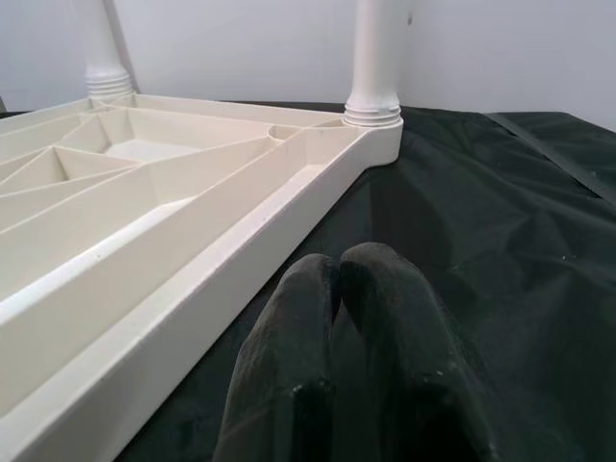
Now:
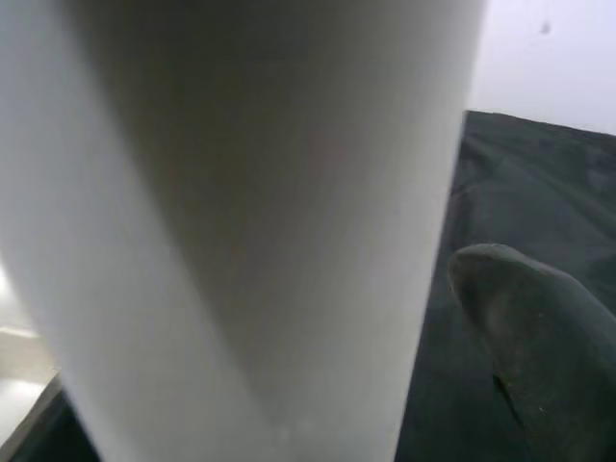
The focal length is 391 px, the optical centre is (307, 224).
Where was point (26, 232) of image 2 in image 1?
out of view
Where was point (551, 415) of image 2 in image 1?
on the gripper
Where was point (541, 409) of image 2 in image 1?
on the gripper
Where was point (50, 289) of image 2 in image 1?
out of view
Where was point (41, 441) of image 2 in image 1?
on the gripper
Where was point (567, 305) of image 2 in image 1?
on the gripper
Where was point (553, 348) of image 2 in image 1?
on the gripper
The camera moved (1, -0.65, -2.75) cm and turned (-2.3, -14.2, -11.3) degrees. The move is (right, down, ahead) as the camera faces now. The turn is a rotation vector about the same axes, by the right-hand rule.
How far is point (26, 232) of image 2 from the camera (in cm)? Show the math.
Same point in image 1: out of view, so can't triangulate
Depth: about 10.4 cm
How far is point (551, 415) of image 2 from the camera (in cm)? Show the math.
Same point in image 1: it moves with the camera, so can't triangulate
Depth: about 6.7 cm
